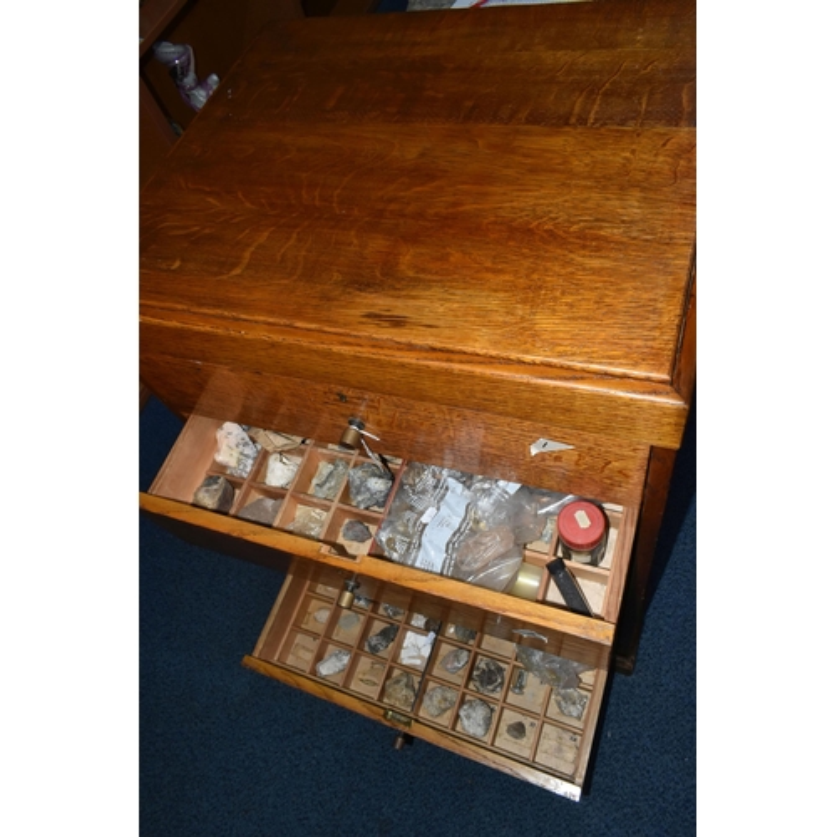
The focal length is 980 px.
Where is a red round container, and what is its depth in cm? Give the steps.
Position in the image: (581, 528)
Edges: (580, 501), (583, 563)
Apparent span = sqrt((583 - 580)**2 + (563 - 501)**2) = 62 px
Actual span ~ 5.8 cm
Distance = focal length * actual span / apparent span = 980 * 5.8 / 62 = 91.7 cm
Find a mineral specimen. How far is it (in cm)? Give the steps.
Position in the image: (551, 667)
Edges: (518, 655), (578, 680)
Apparent span = sqrt((578 - 518)**2 + (680 - 655)**2) = 65 px
Actual span ~ 7.2 cm
Distance = focal length * actual span / apparent span = 980 * 7.2 / 65 = 108.6 cm
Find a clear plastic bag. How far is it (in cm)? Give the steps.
Position in the image: (462, 524)
Edges: (385, 518), (541, 531)
Apparent span = sqrt((541 - 385)**2 + (531 - 518)**2) = 157 px
Actual span ~ 15.4 cm
Distance = focal length * actual span / apparent span = 980 * 15.4 / 157 = 96.1 cm
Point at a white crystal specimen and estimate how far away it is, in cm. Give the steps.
Position in the image: (235, 449)
Edges: (225, 422), (245, 476)
Apparent span = sqrt((245 - 225)**2 + (476 - 422)**2) = 58 px
Actual span ~ 6.1 cm
Distance = focal length * actual span / apparent span = 980 * 6.1 / 58 = 103.1 cm
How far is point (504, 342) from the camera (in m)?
0.744
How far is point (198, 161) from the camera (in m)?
0.913
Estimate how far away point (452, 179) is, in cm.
82.4
